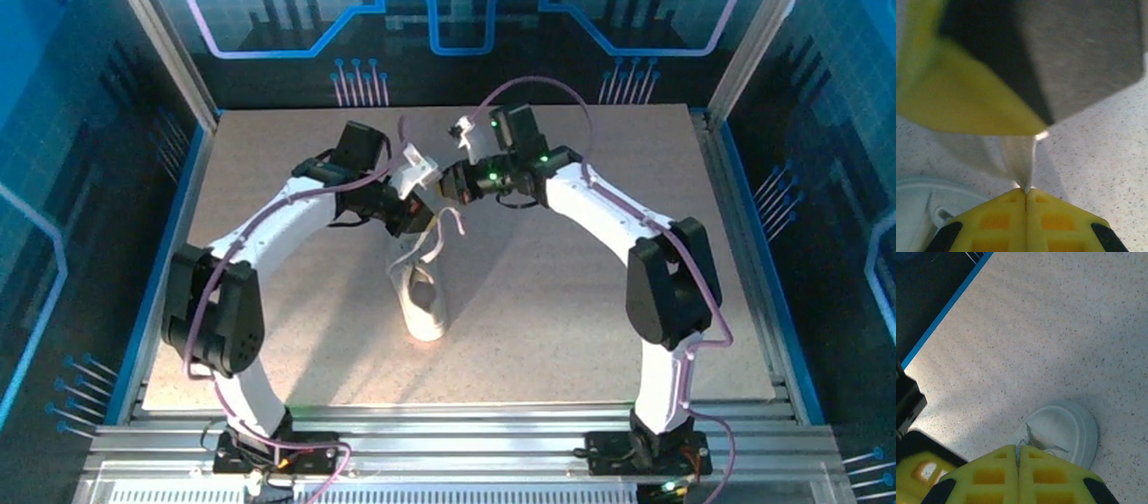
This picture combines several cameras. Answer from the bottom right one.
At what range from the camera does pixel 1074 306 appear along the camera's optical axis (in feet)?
1.11

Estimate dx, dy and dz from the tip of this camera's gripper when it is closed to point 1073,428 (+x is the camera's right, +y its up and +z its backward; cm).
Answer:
(5.6, -1.8, -12.8)

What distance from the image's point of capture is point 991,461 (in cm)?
7.4

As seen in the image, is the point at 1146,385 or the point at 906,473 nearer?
the point at 906,473

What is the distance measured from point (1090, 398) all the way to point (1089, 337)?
9.3 centimetres

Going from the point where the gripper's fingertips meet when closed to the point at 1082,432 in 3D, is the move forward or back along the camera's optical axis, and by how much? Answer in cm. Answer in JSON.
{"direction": "forward", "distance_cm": 12.7}

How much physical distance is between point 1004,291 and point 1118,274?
0.773ft

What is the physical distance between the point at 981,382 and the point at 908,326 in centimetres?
35.7

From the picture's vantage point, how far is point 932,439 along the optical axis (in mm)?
104

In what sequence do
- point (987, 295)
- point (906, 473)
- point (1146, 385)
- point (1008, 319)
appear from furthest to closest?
point (987, 295) > point (1008, 319) > point (1146, 385) > point (906, 473)

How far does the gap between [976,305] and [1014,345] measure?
18.8cm

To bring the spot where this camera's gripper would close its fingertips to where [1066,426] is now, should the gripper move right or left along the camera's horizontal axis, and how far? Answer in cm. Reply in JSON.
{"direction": "right", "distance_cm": 4.9}

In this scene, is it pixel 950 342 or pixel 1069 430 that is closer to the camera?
pixel 1069 430

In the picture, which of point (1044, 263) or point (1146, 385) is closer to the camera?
point (1146, 385)

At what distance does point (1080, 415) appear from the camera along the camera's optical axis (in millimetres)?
229

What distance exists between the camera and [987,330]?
0.43 metres

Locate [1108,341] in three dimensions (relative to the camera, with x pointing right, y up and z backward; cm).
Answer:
(11.9, 5.0, -28.6)

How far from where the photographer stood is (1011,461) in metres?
0.07

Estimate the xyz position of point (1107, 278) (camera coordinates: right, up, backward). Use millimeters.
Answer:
(134, 156, -326)

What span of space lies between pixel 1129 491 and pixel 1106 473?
2.6 centimetres

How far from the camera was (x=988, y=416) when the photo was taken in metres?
0.35

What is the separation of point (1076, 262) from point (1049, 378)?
225mm

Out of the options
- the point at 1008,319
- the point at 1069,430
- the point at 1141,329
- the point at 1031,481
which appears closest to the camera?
the point at 1031,481

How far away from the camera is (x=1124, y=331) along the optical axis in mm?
280

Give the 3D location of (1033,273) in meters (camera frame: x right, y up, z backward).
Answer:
(0.023, 0.215, -0.424)

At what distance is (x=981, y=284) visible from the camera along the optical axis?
0.52 metres

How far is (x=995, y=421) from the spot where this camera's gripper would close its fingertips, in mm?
250
